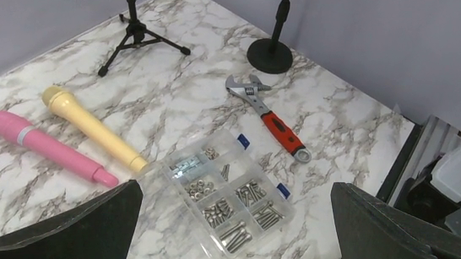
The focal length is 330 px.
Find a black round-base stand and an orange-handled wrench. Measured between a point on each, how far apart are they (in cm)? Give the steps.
Black round-base stand: at (273, 63), depth ≈ 76.3 cm
Orange-handled wrench: at (246, 91), depth ≈ 70.3 cm
Difference across the image ≈ 9.6 cm
Depth difference = 76.3 − 70.3 = 6.0 cm
Straight-line distance = √(difference across the image² + depth difference²) = √(9.6² + 6.0²) = 11.3 cm
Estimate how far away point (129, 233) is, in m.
0.137
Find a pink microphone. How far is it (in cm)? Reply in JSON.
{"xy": [12, 126], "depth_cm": 53.1}
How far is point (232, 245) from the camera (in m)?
0.527
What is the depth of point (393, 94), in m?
0.793
